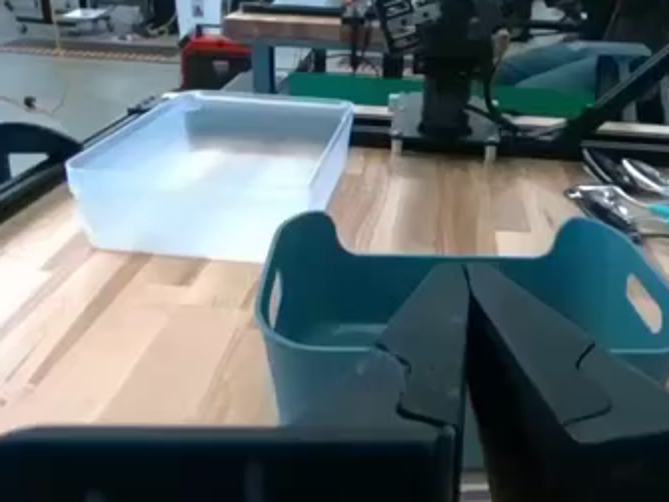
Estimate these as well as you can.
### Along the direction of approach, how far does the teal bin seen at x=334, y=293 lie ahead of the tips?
26.2 centimetres

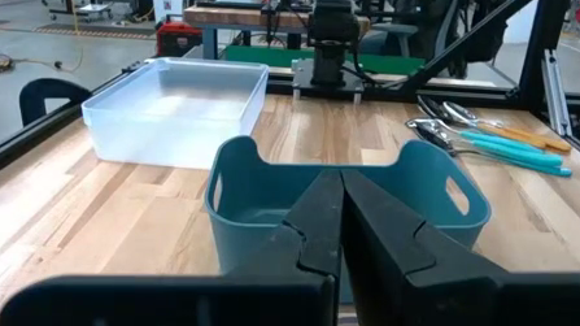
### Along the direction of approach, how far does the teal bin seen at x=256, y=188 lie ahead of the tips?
26.2 centimetres

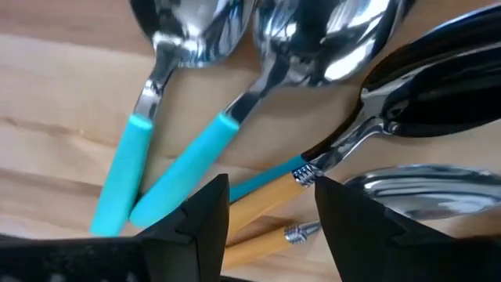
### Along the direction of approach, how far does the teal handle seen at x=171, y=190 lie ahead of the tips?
1.5 centimetres

